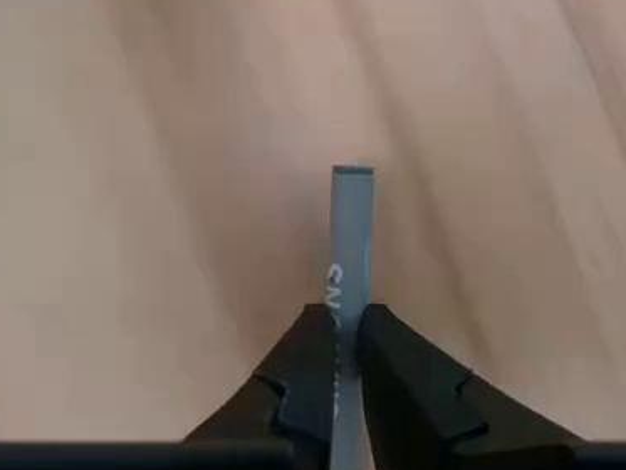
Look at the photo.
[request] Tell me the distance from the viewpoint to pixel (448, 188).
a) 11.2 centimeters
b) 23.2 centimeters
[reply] a
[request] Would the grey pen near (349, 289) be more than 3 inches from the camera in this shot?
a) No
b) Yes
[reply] b
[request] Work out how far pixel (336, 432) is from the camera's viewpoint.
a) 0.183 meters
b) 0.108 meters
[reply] b
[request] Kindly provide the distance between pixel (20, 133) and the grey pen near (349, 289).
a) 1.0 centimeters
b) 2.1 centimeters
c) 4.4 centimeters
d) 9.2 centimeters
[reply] d
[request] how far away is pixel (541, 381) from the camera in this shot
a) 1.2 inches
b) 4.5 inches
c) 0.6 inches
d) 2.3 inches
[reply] b
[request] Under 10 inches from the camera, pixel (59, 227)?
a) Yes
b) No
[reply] a
